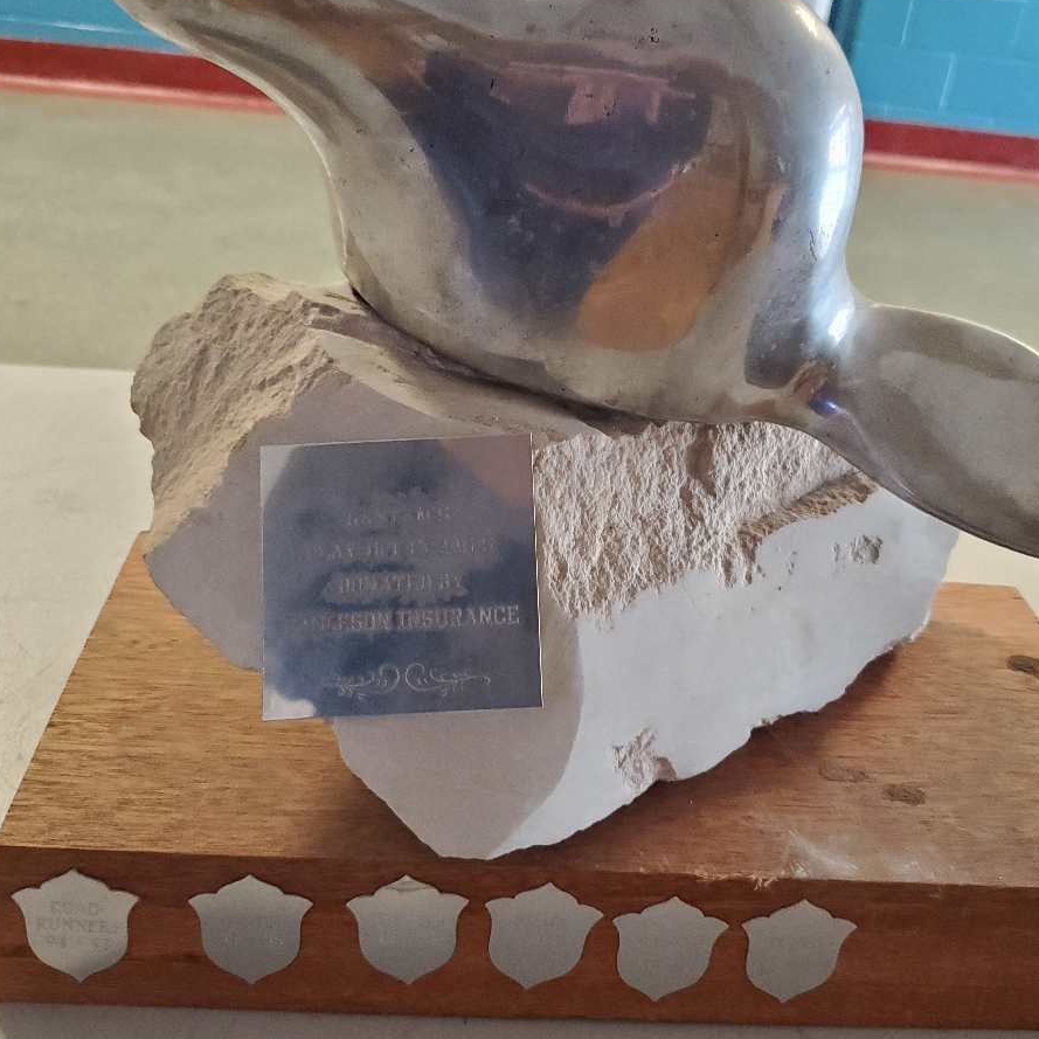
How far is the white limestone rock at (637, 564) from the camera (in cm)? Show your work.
Endpoints: (132, 381), (924, 626)
Actual span ≈ 23.8 cm
Apparent span = √((924 − 132)² + (626 − 381)²) = 829 px
Focal length ≈ 1170 px
Distance = focal length × actual span / apparent span = 1170 × 23.8 / 829 = 33.6 cm
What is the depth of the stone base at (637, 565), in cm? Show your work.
Endpoints: (134, 373), (928, 617)
Actual span ≈ 23.9 cm
Apparent span = √((928 − 134)² + (617 − 373)²) = 831 px
Distance = focal length × actual span / apparent span = 1170 × 23.9 / 831 = 33.6 cm
